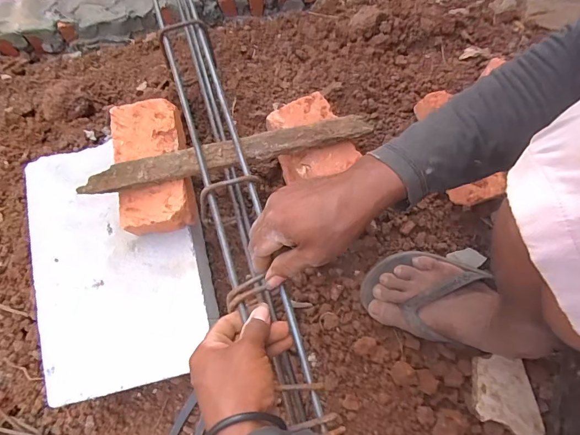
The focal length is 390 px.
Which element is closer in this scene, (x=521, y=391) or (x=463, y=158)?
(x=463, y=158)

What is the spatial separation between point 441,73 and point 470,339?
39.3cm

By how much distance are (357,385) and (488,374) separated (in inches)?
6.65

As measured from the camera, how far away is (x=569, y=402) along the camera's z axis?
515 millimetres

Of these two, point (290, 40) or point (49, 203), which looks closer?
point (49, 203)

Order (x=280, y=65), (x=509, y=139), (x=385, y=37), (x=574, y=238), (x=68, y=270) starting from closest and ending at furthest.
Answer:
(x=574, y=238)
(x=509, y=139)
(x=68, y=270)
(x=385, y=37)
(x=280, y=65)

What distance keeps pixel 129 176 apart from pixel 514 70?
38.4 cm

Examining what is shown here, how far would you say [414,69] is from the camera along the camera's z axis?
24.02 inches

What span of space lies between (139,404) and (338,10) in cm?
86.3

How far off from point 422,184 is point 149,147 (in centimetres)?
31.2

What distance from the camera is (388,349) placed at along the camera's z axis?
537 mm

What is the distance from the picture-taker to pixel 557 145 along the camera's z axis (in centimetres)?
18.3

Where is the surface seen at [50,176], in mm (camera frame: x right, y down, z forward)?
(-304, -52, 495)

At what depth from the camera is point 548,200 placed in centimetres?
17.6

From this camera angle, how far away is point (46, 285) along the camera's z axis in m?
0.464

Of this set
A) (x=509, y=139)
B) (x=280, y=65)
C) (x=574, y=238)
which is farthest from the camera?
(x=280, y=65)

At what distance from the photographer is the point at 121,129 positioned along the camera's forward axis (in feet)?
1.520

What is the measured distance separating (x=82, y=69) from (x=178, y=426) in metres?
0.729

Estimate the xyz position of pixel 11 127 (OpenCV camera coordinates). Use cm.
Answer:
(-47.8, -15.4, 66.8)

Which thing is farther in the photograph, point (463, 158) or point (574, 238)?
point (463, 158)

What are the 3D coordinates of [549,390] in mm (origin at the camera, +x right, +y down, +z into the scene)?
(345, 229, 517)

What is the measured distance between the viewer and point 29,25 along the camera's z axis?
98.3 cm

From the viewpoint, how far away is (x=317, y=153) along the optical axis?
1.580ft
